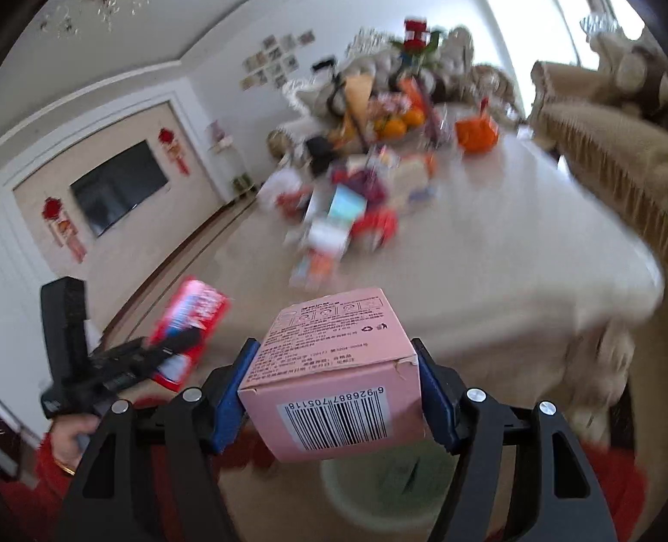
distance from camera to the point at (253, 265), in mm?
Approximately 429 mm.

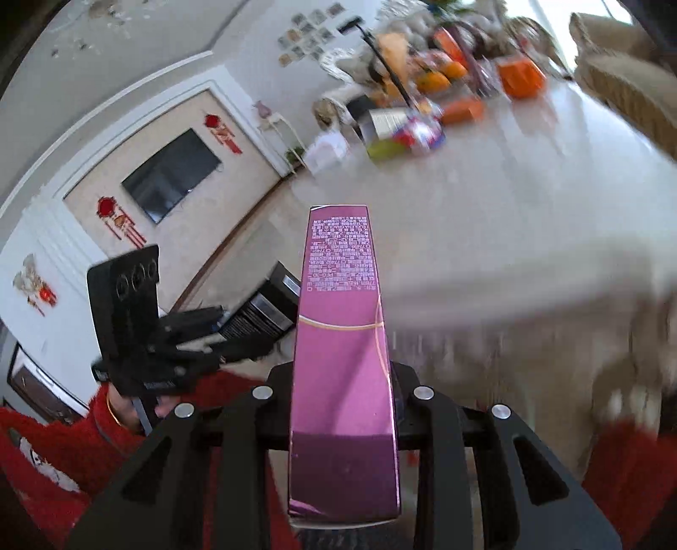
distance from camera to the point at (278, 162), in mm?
Approximately 3423 mm.

